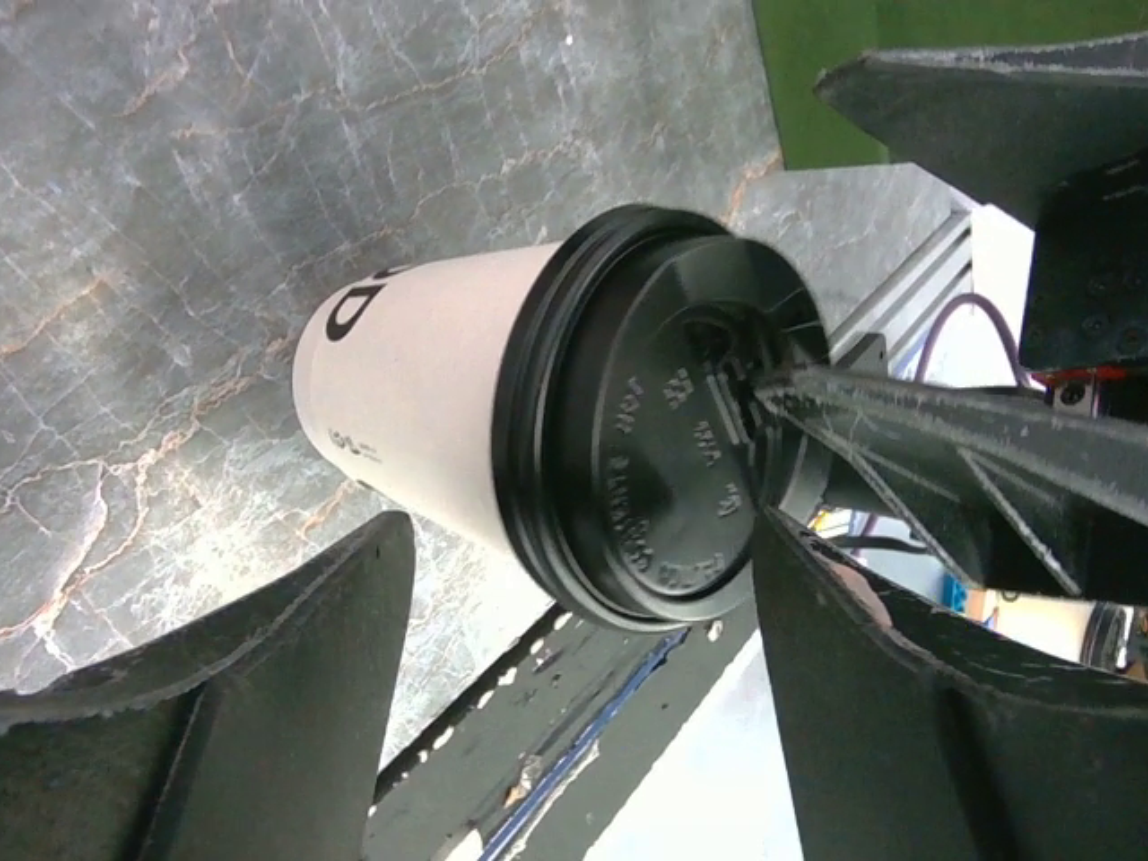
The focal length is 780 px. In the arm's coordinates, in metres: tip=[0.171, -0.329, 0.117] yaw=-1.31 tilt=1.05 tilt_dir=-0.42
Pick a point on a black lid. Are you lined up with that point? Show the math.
Black lid: at (643, 452)
Spot straight below the gripper: (579, 529)
Error right in the picture ≈ 0.004 m
Error up in the picture ≈ 0.015 m
Picture right, in the arm's axes = (cos(yaw), sin(yaw)) = (cos(-1.31), sin(-1.31)) = (0.258, -0.966)
Picture up, in the arm's axes = (-sin(yaw), cos(yaw)) = (0.966, 0.258)
Move = error right · picture right + error up · picture up = 0.004 · (0.258, -0.966) + 0.015 · (0.966, 0.258) = (0.016, 0.000) m
New position = tip + move = (0.171, -0.329) + (0.016, 0.000) = (0.187, -0.329) m
Length of the move = √(0.016² + 0.000²) = 0.016 m
Lined up (within 0.02 m)? 0.016 < 0.02, so yes
